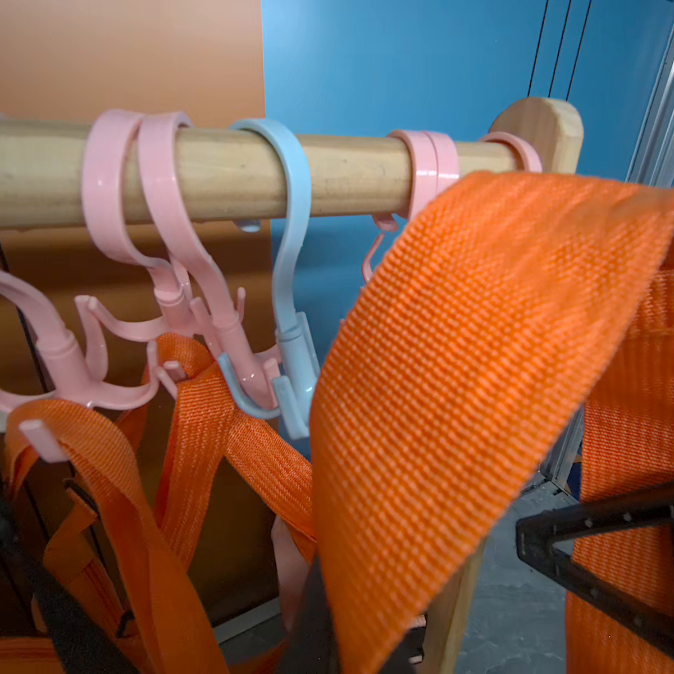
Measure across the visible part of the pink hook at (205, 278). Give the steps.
Real size ≈ 9.3 cm
Opposite edges: (154, 115), (235, 372)
Size in the image = √((235 − 154)² + (372 − 115)²) = 269 px
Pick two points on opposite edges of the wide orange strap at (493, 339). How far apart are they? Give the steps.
Real size ≈ 8.9 cm
Opposite edges: (315, 527), (639, 186)
Size in the image = √((639 − 315)² + (527 − 186)²) = 470 px
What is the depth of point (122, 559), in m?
0.152
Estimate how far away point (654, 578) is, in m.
0.155
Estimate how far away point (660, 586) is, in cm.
15.4
